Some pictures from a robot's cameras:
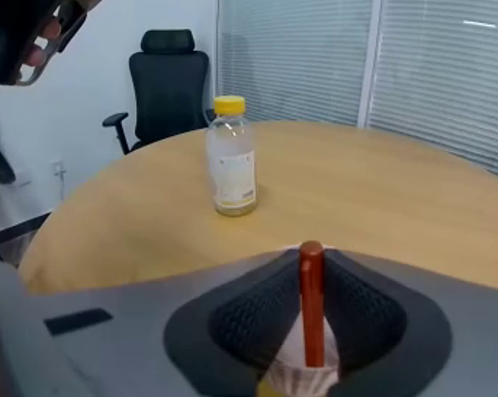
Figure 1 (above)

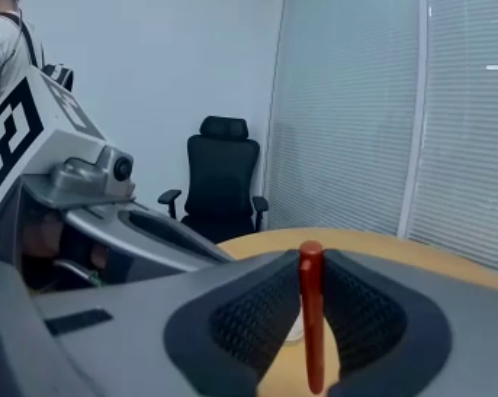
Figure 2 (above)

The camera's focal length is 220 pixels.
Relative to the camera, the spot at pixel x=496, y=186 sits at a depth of 17.1 inches.
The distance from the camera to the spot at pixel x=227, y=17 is 53.9 inches.
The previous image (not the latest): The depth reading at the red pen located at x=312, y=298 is 4.3 inches.
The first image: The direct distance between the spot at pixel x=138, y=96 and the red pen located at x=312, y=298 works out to 63.2 inches.
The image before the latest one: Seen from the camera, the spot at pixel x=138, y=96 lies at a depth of 52.6 inches.
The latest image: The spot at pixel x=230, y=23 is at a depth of 54.7 inches.
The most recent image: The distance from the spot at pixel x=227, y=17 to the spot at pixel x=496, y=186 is 77.4 inches.
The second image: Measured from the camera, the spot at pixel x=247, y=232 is 61.3 inches away.
